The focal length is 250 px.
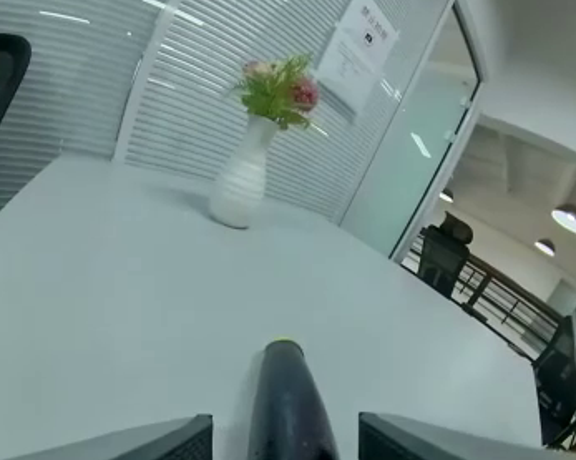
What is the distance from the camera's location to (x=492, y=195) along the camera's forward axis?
14.401 feet

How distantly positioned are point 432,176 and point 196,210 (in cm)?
213.4

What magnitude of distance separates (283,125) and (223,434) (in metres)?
0.510

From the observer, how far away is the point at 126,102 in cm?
64.6

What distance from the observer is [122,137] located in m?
0.666

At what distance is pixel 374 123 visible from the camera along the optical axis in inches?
51.09

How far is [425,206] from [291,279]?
2104 mm

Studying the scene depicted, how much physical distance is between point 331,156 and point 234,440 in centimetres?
122.1

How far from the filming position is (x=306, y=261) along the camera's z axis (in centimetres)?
46.8

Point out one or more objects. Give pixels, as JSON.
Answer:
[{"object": "eggplant", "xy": [292, 452]}]

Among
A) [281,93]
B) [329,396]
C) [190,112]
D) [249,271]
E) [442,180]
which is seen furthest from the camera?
[442,180]

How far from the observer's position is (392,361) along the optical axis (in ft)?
0.823

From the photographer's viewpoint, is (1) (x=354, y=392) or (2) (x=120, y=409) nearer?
(2) (x=120, y=409)

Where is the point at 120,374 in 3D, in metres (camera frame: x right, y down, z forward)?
(-0.106, 0.083, 0.121)

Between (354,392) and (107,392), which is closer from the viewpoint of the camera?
(107,392)

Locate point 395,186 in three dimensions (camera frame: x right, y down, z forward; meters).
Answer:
(0.761, -0.331, 1.746)

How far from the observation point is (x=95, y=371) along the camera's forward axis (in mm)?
115

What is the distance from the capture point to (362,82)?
1109mm
